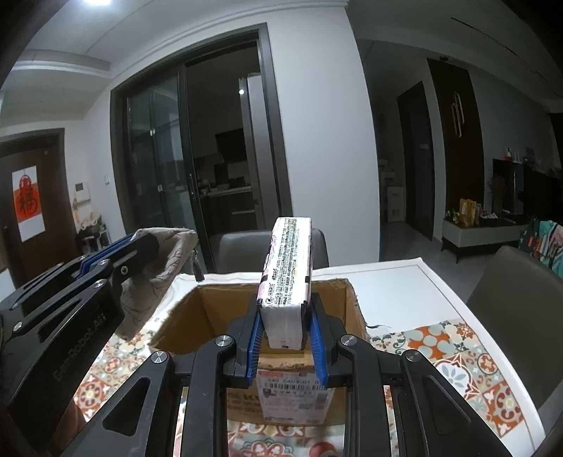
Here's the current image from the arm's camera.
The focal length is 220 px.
Which is the closer of the two, the point at (202, 144) or the point at (260, 118)? Reply in plain English.
The point at (202, 144) and the point at (260, 118) differ in depth, and the closer of them is the point at (260, 118).
Checking: how far is the point at (250, 87) from my camera right now? Round it. Reply in plain English.
From the lens, the point at (250, 87) is about 133 cm away.
How much more depth does the point at (407, 257) have than the point at (299, 321)? Round it. Reply in plain English.
The front-to-back separation from the point at (299, 321) back to the point at (407, 257) is 201 cm.
i need the depth for the point at (97, 242)
Round it. Reply in plain English.
In camera coordinates, the point at (97, 242) has a depth of 149 cm.
